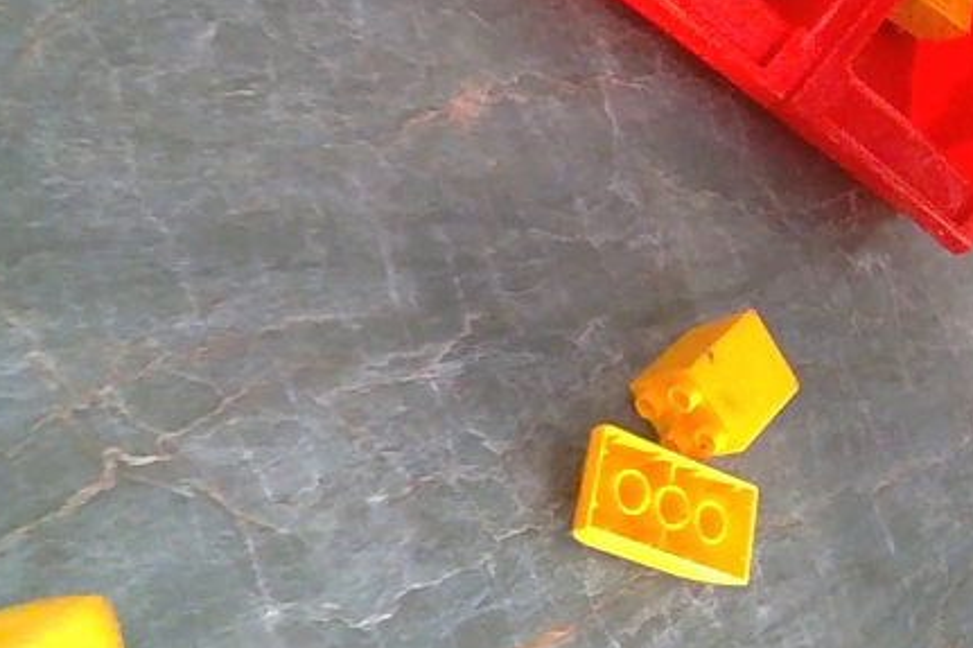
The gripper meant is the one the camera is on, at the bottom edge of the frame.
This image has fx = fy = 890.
What is the distance between the camera and the yellow brick at (714, 391)?
=> approximately 27.7 cm
The yellow brick at (714, 391), left of the hand or right of it?
=> right
